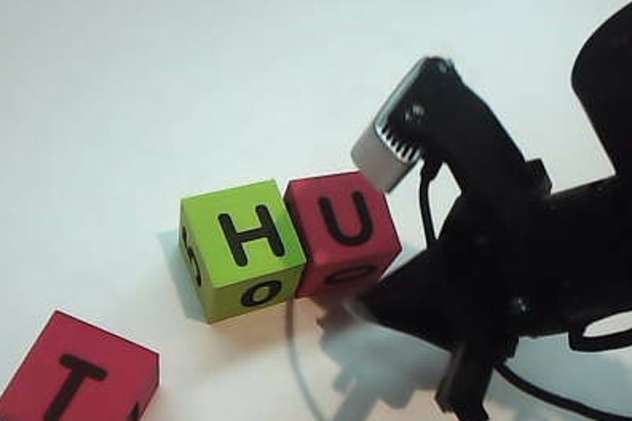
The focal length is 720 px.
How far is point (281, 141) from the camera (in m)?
0.46
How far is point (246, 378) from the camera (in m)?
0.39
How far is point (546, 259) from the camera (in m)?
0.30
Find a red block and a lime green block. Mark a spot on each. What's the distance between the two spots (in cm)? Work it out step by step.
Red block: at (75, 397), depth ≈ 31.5 cm
Lime green block: at (243, 251), depth ≈ 36.4 cm
Difference across the image ≈ 9.2 cm
Depth difference = 36.4 - 31.5 = 4.9 cm
Total distance = sqrt(difference across the image^2 + depth difference^2) = sqrt(9.2^2 + 4.9^2) = 10.4 cm
